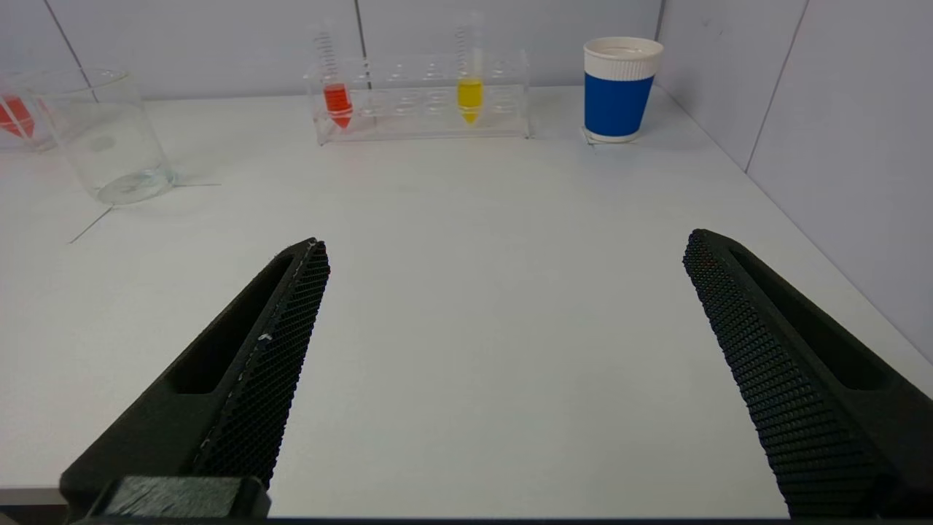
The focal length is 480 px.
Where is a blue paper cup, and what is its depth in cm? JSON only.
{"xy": [620, 57], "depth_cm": 44.3}
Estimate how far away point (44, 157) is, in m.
0.530
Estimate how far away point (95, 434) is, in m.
0.245
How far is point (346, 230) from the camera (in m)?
0.392
